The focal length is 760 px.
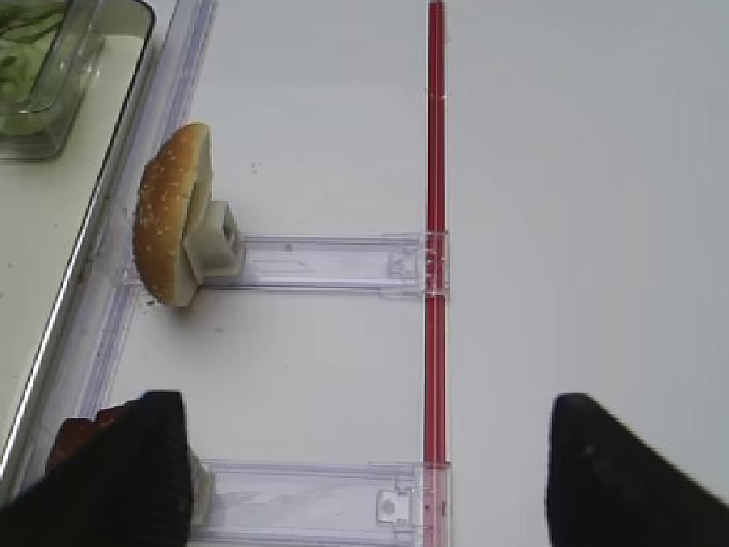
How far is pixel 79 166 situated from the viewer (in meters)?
0.458

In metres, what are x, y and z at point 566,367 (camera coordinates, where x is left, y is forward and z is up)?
(-0.097, 0.371, -0.045)

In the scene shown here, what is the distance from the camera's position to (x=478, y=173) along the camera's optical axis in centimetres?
44.3

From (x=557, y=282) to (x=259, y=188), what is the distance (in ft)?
0.579

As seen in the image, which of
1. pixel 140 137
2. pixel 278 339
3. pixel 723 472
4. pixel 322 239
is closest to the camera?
pixel 723 472

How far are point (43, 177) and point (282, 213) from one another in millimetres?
147

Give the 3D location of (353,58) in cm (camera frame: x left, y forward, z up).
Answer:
(0.7, 50.4, 14.3)

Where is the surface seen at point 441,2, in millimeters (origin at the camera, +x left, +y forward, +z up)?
(-54, 533, 191)

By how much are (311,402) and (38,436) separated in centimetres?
12.7

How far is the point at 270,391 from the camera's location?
0.372 metres

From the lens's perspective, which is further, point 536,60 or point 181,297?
point 536,60

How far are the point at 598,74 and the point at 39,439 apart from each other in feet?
1.253

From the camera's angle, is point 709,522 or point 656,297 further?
point 656,297

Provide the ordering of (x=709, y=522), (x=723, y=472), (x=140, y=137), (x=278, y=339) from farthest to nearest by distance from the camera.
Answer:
(x=140, y=137) > (x=278, y=339) > (x=723, y=472) > (x=709, y=522)

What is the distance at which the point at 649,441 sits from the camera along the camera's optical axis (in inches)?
13.73

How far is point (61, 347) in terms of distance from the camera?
1.282 feet

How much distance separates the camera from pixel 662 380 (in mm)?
365

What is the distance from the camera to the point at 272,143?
0.463 m

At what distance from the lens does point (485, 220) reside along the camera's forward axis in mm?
423

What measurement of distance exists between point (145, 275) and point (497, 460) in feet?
0.593

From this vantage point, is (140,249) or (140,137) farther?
(140,137)

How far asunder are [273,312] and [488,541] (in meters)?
0.152

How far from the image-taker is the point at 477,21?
1.703 ft
